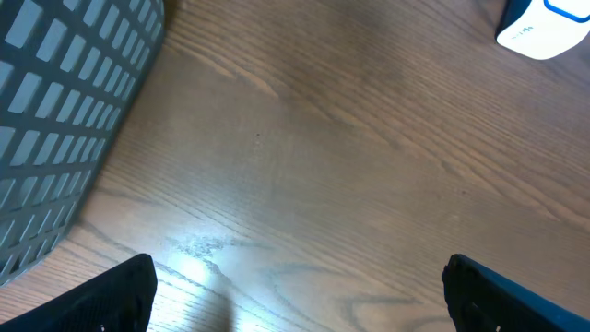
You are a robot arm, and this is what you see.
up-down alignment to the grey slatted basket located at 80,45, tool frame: up: 2.2in
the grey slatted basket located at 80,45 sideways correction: left: 6.1in
